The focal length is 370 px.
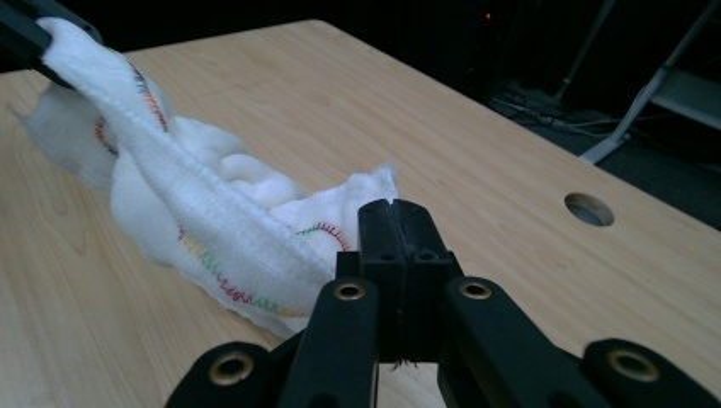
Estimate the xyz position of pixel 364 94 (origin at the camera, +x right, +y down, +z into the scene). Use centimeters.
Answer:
(0.7, -14.5, 49.2)

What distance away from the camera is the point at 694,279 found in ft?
1.063

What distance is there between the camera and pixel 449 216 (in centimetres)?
34.3

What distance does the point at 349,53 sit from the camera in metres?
0.581

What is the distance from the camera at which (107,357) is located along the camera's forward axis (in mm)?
220

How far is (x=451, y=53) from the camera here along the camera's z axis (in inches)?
61.64

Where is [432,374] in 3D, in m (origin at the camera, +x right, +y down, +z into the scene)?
(0.047, 0.110, 0.237)

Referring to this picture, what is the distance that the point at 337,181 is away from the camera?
361mm

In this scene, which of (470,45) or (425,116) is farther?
(470,45)

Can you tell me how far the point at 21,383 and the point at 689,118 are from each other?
7.468ft

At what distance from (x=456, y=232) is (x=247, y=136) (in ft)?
0.774

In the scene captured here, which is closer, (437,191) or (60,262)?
(60,262)

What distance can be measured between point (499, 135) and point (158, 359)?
42.0 cm

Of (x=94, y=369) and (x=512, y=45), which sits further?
(x=512, y=45)

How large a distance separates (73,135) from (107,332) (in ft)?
0.411

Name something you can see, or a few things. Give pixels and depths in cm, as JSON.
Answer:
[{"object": "cloth", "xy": [213, 230], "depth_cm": 12.3}]

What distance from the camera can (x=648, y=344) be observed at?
0.272 meters

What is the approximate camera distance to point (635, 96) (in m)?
1.768
